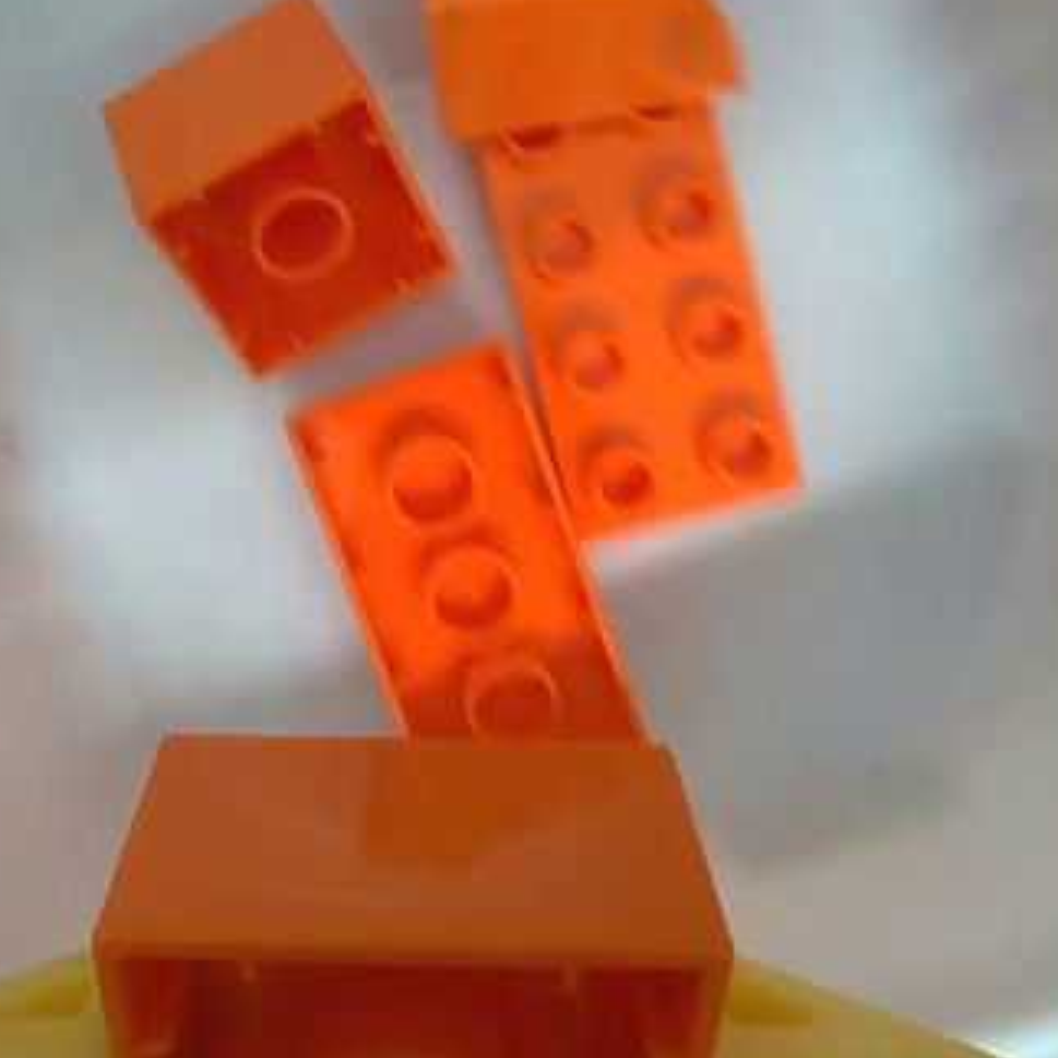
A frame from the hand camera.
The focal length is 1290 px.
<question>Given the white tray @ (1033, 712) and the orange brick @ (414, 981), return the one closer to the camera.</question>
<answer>the orange brick</answer>
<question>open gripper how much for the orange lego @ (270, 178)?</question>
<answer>around 3 cm</answer>
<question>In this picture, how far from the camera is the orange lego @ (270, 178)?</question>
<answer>around 16 cm</answer>
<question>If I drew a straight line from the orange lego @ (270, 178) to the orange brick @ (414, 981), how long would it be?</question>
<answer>around 11 cm</answer>
